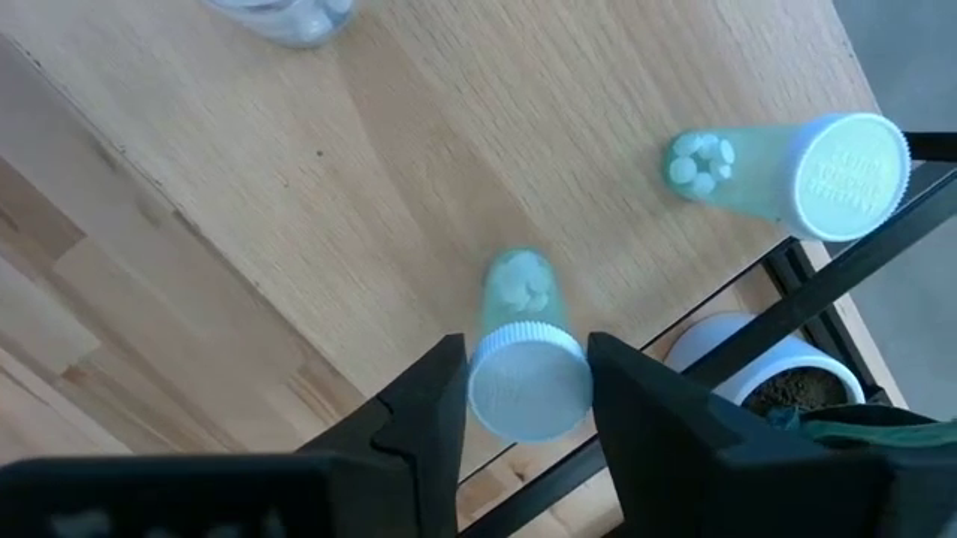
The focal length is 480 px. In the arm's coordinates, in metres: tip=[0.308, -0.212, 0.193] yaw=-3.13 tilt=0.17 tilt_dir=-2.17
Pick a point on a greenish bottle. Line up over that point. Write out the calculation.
Greenish bottle: at (521, 344)
Going straight down, the gripper lands at: (534, 351)
Gap right in the picture ~ -0.005 m
Gap up in the picture ~ 0.007 m
Picture right, in the arm's axes = (cos(yaw), sin(yaw)) = (cos(-3.13), sin(-3.13)) = (-1.000, -0.012)
Picture up, in the arm's axes = (-sin(yaw), cos(yaw)) = (0.012, -1.000)
Move = gap right * picture right + gap up * picture up = -0.005 * (-1.000, -0.012) + 0.007 * (0.012, -1.000) = (0.005, -0.007) m
Goal = tip + move = (0.308, -0.212) + (0.005, -0.007) = (0.313, -0.219) m
Length of the move = sqrt(0.005**2 + (-0.007)**2) = 0.009 m
Lined up before the move (within 0.02 m)? 0.009 < 0.02, so yes
